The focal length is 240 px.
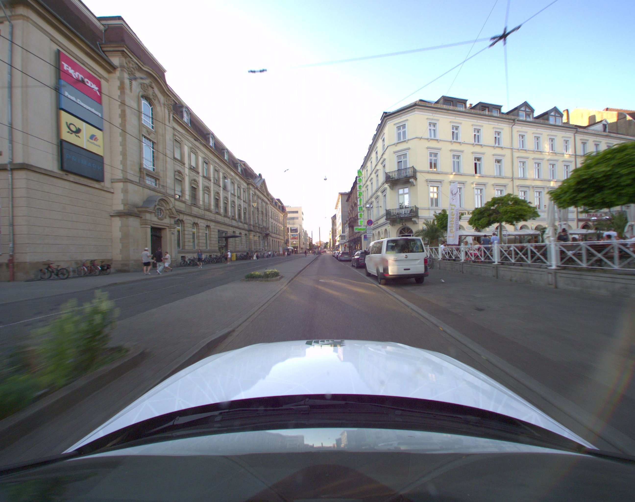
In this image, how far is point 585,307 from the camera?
522cm

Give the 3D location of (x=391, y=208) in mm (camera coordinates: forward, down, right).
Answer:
(25635, -4385, 7485)

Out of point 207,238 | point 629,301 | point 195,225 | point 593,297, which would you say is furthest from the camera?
point 207,238

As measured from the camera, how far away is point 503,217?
1051 cm

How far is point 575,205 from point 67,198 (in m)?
27.3

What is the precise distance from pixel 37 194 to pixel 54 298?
11.7 meters

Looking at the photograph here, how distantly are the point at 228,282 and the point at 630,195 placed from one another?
13337 mm

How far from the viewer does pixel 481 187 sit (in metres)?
26.1

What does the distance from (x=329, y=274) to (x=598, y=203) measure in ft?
37.2

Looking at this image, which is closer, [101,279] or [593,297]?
[593,297]

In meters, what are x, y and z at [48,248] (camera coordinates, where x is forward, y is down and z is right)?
(15.22, -0.08, -17.49)

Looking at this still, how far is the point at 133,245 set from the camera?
20211 mm

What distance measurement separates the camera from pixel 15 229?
1421cm

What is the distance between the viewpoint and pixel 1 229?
48.4ft

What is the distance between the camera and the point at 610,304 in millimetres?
5252

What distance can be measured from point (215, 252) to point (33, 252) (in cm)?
2180

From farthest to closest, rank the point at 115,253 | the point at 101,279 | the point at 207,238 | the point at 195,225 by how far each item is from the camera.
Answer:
1. the point at 207,238
2. the point at 195,225
3. the point at 115,253
4. the point at 101,279

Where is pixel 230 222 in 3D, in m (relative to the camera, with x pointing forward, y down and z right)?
(42.91, -4.84, -16.58)

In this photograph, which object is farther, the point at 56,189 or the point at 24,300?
the point at 56,189

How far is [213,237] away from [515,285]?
36.5 m

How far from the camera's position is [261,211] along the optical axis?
6199 cm

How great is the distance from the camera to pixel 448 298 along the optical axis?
663 centimetres
